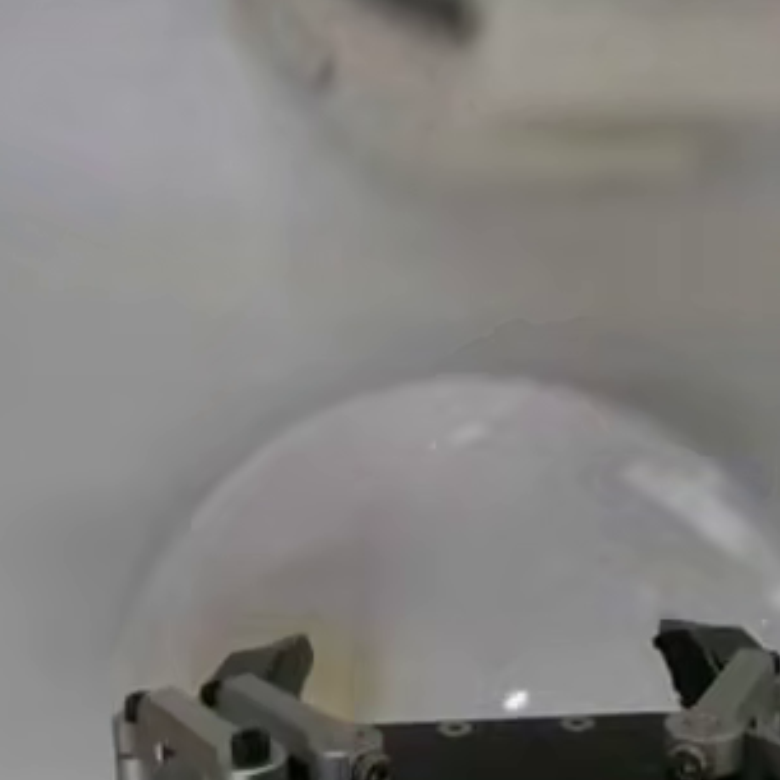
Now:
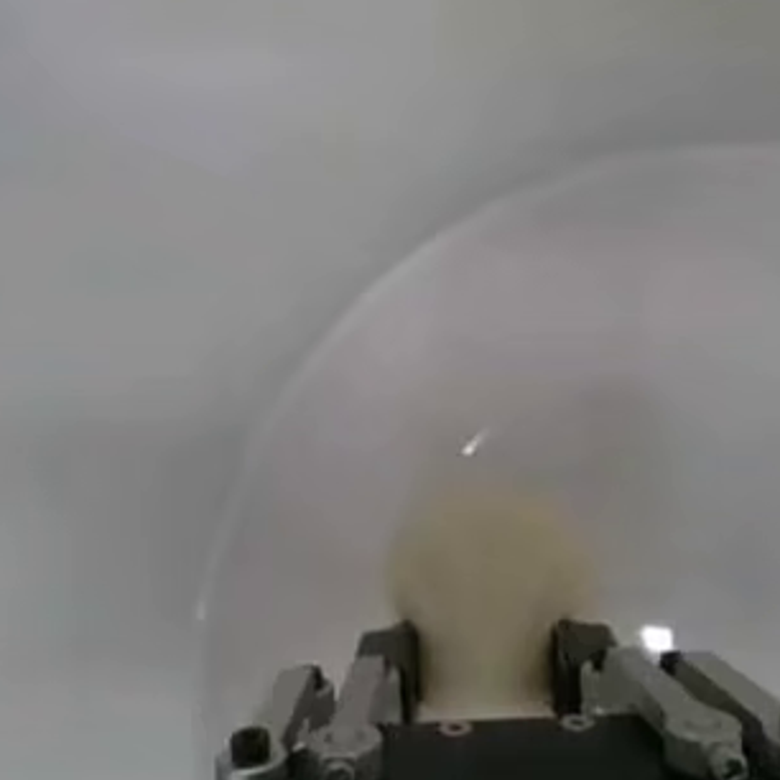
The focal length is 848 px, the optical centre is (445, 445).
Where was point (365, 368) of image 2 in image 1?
[220, 536]
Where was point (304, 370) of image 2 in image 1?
[179, 537]
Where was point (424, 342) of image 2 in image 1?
[260, 519]
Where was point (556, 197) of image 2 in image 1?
[347, 420]
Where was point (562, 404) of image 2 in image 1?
[356, 556]
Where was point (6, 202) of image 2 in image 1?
out of view
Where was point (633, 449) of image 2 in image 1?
[405, 585]
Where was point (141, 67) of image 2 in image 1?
[63, 332]
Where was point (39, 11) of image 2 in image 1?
out of view
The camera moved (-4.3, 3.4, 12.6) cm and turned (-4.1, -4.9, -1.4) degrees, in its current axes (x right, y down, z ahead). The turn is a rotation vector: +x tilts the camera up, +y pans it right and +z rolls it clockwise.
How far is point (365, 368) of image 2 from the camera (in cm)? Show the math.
In image 1: (220, 536)
Lens distortion: small
Without the rotation = (220, 536) rotated by (4.1, 4.9, 1.4) degrees = (296, 469)
Shift in y = 469 - 368 = 101 px
Pixels from centre = 469 - 445 = 24 px
Depth = (focal length * move down - pixels from centre * move ahead) / shift = (848 * 3.4 - 24 * 12.6) / 101 = (2883.2 - 302.4) / 101 = 2580.8 / 101 = 25.6 cm
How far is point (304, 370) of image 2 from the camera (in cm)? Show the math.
In image 1: (179, 537)
Lens distortion: small
Without the rotation = (179, 537) rotated by (4.1, 4.9, 1.4) degrees = (256, 469)
Shift in y = 469 - 370 = 99 px
Pixels from centre = 469 - 445 = 24 px
Depth = (focal length * move down - pixels from centre * move ahead) / shift = (848 * 3.4 - 24 * 12.6) / 99 = (2883.2 - 302.4) / 99 = 2580.8 / 99 = 26.1 cm
